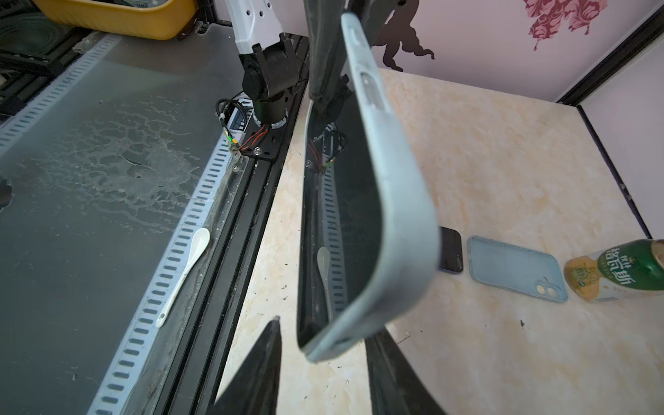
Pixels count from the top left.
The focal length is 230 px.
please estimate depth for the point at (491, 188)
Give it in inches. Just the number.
18.1
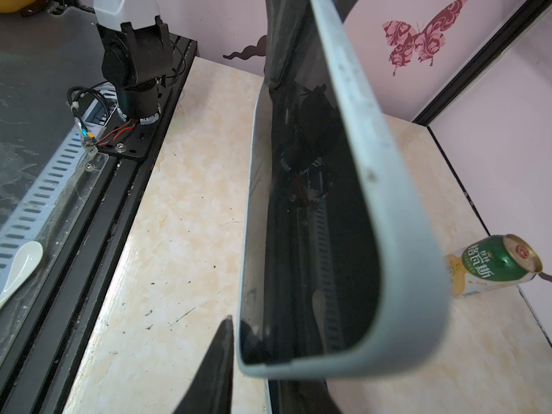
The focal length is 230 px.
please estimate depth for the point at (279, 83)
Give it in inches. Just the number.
4.3
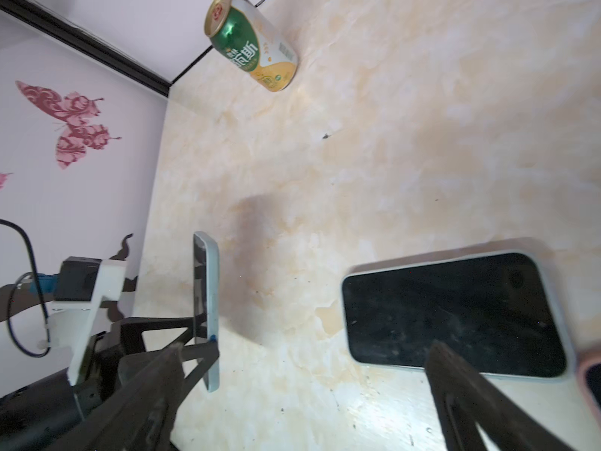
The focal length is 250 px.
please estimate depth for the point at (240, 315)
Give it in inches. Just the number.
13.9
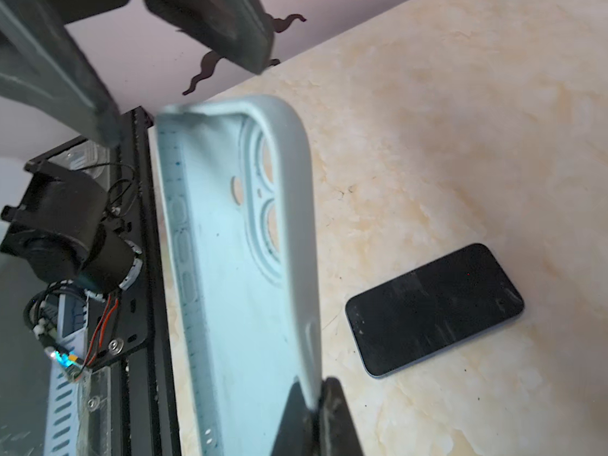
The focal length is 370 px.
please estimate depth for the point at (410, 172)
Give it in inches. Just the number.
16.4
